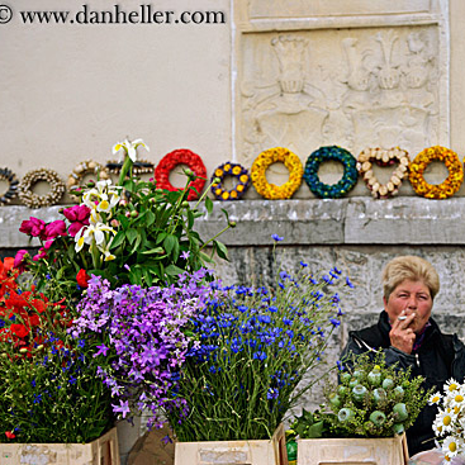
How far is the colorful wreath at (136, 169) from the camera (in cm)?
382.6
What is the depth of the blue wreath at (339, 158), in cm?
369.9
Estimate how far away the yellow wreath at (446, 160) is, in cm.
364.5
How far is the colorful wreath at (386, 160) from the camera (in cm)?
367.6
